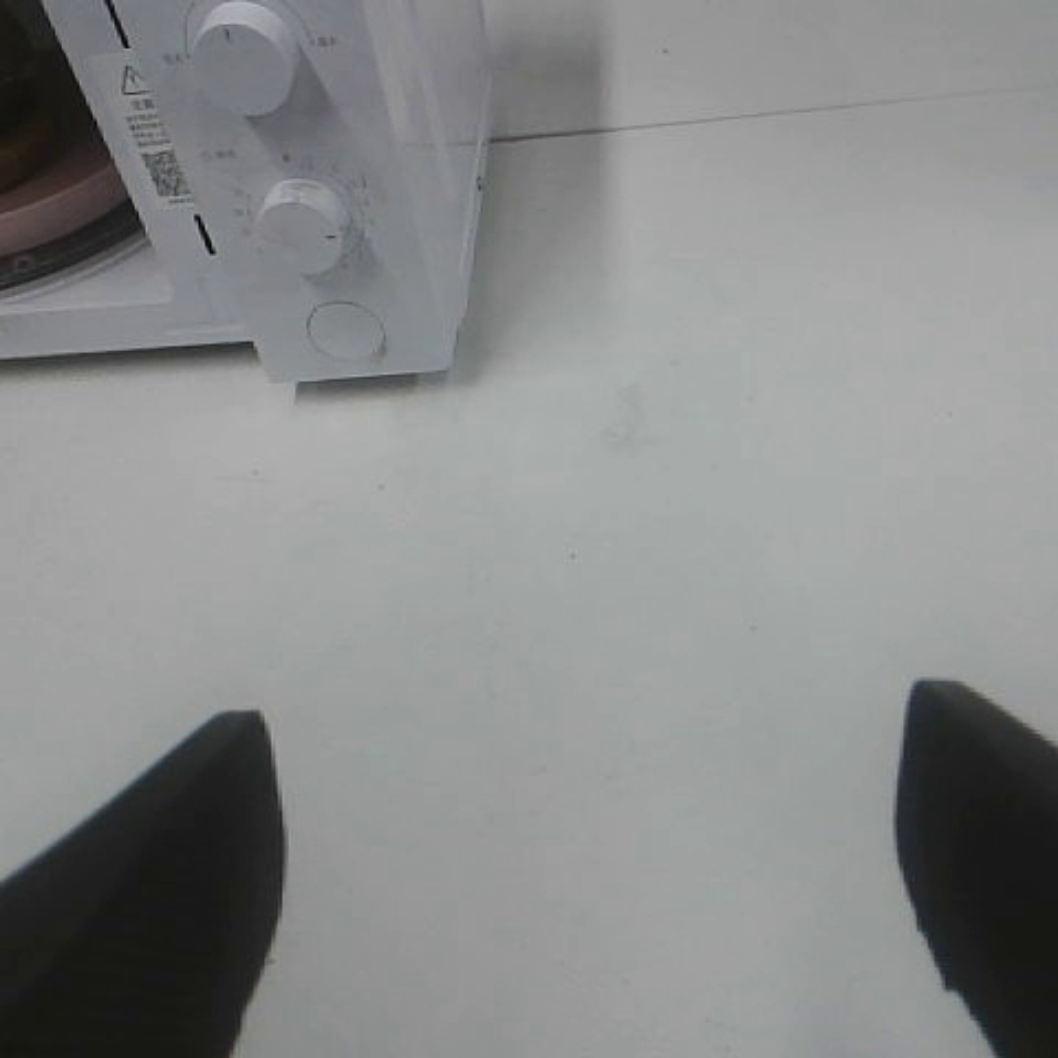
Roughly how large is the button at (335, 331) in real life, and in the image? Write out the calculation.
Real size ≈ 3.5 cm
Edges: (309, 331), (384, 331)
Apparent size = 384 − 309 = 75 px
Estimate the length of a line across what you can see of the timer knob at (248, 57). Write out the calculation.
Real size ≈ 3.8 cm
Edges: (193, 39), (295, 73)
Apparent size = √((295 − 193)² + (73 − 39)²) = 108 px
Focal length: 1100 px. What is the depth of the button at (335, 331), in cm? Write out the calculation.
Depth = focal length × real size / apparent size = 1100 × 3.5 / 75 = 51.3 cm
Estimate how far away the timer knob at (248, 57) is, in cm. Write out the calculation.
Depth = focal length × real size / apparent size = 1100 × 3.8 / 108 = 38.7 cm
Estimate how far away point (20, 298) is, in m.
0.524
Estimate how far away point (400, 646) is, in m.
0.443
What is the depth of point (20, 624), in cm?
46.6
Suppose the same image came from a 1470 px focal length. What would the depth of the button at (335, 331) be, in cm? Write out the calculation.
Depth = focal length × real size / apparent size = 1470 × 3.5 / 75 = 68.6 cm
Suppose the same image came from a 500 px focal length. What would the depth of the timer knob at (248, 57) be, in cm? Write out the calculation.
Depth = focal length × real size / apparent size = 500 × 3.8 / 108 = 17.6 cm
